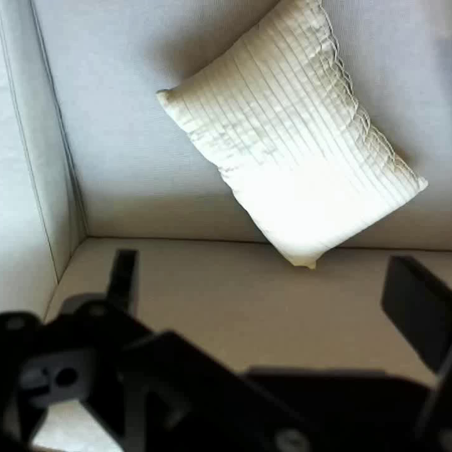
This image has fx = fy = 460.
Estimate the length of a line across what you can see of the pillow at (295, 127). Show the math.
True size ≈ 37.2 cm
Edge pixels: (234, 44), (368, 225)
Apparent size = √((368 - 234)² + (225 - 44)²) = 225 px
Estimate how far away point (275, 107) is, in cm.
68.0
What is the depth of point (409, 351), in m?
0.697
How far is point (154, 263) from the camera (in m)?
0.920
